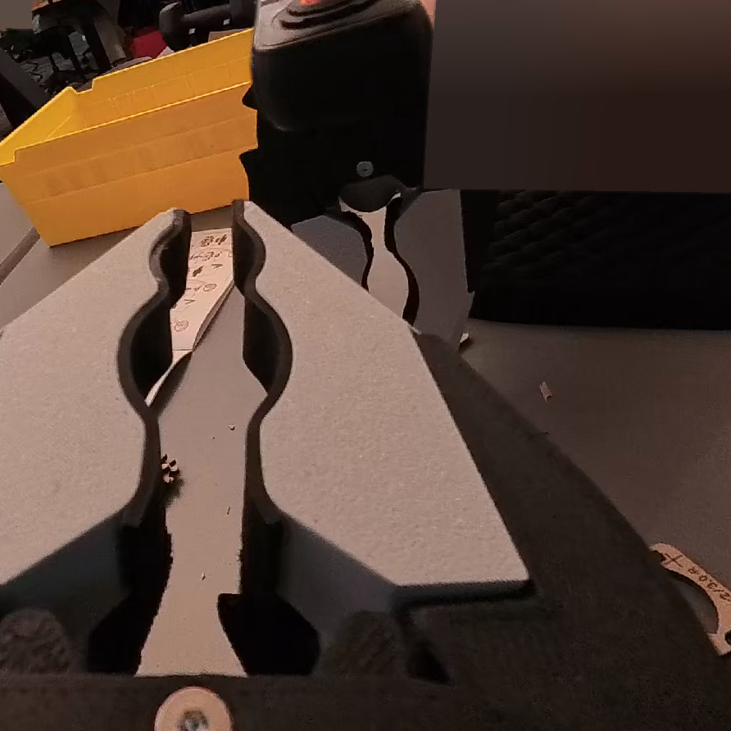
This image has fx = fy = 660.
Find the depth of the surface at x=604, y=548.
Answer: 77 millimeters.
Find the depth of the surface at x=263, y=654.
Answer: 248 millimeters.
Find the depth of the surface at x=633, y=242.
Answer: 361 millimeters.
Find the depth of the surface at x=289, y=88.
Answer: 153 millimeters.
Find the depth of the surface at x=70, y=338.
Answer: 88 millimeters.
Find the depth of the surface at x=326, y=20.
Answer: 150 millimeters.
